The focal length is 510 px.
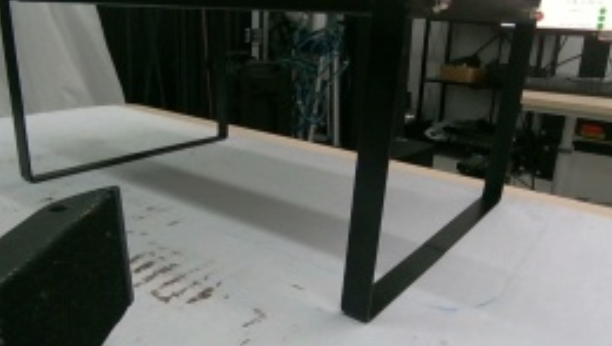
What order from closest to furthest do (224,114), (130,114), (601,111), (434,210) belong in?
(434,210) → (224,114) → (130,114) → (601,111)

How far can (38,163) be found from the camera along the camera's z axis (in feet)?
1.487

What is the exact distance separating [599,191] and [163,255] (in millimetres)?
1629

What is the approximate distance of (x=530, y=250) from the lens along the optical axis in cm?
30.9

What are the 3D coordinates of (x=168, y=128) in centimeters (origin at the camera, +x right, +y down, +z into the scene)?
(-15.9, -5.2, 60.1)

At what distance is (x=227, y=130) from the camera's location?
56.1cm

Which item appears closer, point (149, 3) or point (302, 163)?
point (149, 3)

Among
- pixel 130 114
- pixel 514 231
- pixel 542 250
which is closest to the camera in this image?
pixel 542 250

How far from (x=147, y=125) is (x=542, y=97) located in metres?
0.989

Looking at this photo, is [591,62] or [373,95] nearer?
[373,95]

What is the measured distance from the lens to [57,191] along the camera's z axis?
385mm

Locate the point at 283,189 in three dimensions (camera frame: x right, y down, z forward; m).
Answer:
(-0.017, 0.013, 0.407)

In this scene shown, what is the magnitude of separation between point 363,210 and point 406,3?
0.278 ft

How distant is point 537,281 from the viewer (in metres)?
0.272

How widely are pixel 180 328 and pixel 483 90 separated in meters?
2.678

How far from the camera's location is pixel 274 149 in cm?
52.2

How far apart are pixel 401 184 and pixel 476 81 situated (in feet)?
7.632

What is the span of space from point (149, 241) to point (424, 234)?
0.172 meters

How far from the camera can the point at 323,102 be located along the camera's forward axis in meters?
2.336

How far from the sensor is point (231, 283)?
263 millimetres

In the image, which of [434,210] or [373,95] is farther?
[434,210]

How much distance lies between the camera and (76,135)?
554 millimetres

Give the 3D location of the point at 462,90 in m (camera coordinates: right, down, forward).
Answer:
(0.849, -0.446, 2.732)
